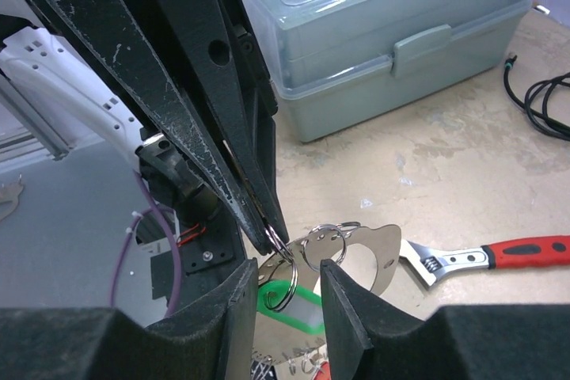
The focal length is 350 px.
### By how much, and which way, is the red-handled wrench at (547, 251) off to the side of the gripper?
right 29 centimeters

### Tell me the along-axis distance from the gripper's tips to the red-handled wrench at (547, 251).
14 centimeters

